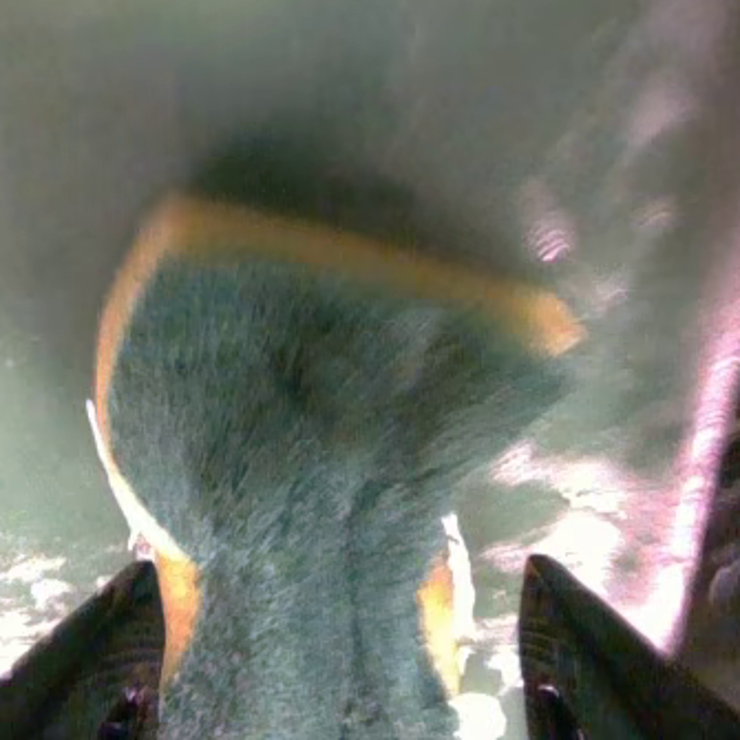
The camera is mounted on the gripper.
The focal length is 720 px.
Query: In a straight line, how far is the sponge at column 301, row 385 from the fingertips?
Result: From the end effector fingertips to the sponge at column 301, row 385 it is 3.1 centimeters.
